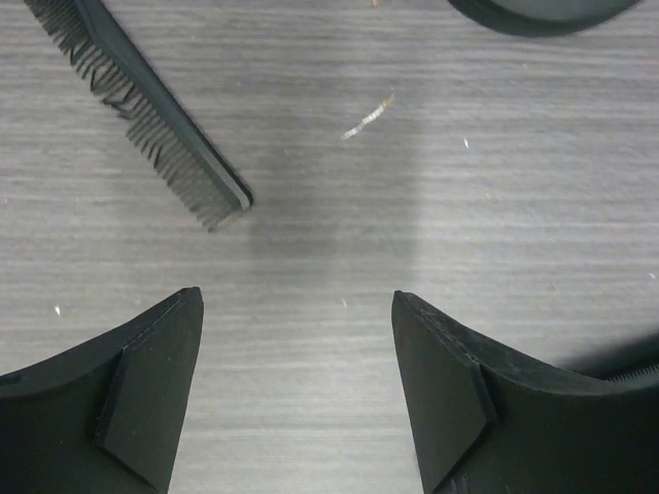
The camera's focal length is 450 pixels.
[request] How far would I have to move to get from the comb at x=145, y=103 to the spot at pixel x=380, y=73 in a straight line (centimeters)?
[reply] roughly 9.4 cm
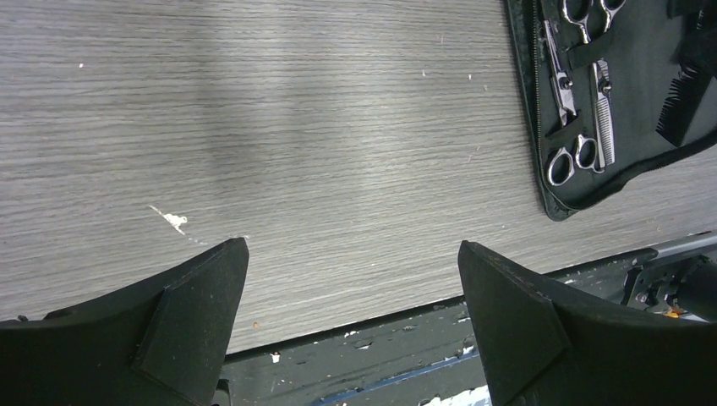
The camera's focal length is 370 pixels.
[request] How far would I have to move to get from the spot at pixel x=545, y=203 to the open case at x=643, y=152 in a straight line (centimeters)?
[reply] roughly 11.1 cm
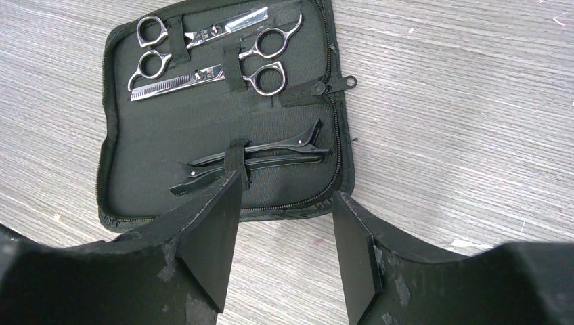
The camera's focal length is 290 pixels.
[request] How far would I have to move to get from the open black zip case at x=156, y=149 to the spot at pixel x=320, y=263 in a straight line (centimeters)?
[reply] roughly 17.1 cm
